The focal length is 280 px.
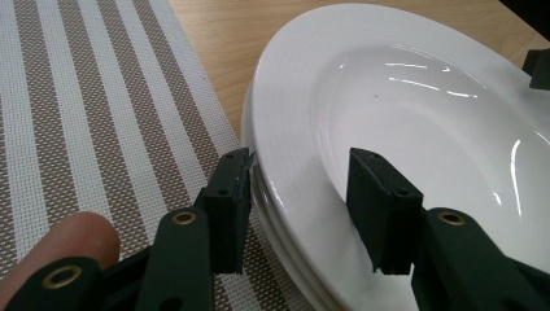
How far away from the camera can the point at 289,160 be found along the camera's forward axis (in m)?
0.10

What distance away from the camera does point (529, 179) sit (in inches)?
6.74

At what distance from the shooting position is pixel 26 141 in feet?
0.43

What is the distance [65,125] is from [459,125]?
0.769ft

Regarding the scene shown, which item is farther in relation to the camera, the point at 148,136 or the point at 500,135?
the point at 500,135

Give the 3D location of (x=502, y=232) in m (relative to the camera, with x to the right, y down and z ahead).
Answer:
(0.131, 0.044, 0.161)

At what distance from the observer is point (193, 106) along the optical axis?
0.554 ft

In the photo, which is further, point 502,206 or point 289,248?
point 502,206

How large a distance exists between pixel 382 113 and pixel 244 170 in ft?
0.40

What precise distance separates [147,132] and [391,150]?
13.9 centimetres

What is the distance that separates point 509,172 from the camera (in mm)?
176

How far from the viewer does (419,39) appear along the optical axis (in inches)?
7.29

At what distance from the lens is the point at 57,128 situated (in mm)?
139

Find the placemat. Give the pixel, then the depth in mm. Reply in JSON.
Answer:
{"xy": [97, 97], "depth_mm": 154}

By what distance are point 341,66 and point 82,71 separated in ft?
0.48

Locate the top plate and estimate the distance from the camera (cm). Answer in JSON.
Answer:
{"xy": [415, 97], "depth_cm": 18.8}

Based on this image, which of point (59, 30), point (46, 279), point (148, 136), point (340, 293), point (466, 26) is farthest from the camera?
point (466, 26)

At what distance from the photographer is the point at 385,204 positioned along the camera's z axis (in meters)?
0.07

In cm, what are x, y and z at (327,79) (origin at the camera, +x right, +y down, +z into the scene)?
(2.7, -3.9, 14.6)
